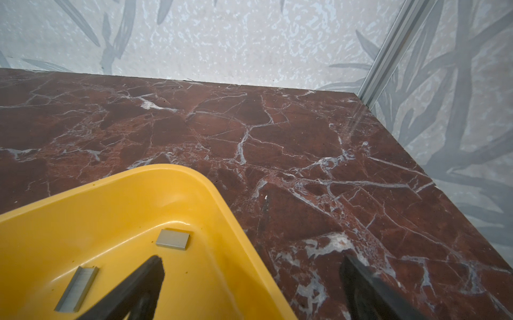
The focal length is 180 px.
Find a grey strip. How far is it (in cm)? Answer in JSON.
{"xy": [408, 14], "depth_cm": 33.5}
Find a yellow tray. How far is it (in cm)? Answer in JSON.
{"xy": [97, 224], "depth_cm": 13.8}
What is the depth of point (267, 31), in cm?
36.6
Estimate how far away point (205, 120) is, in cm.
30.2
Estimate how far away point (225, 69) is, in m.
0.410
